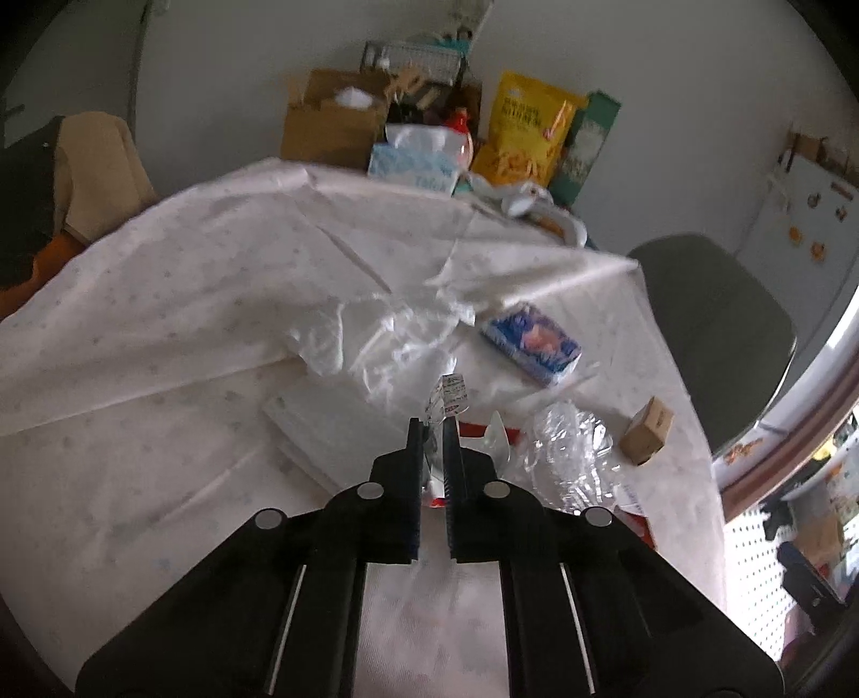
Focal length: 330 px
Taking the camera as the origin, where is the crinkled silvery wrapper? Express it as x, y, z in mm along x right, y down, z forward.
(9, 23, 135)

Write the position of the blue tissue packet relative to the camera as x, y, z, in mm, using the axes x right, y down, z forward.
(79, -2, 249)

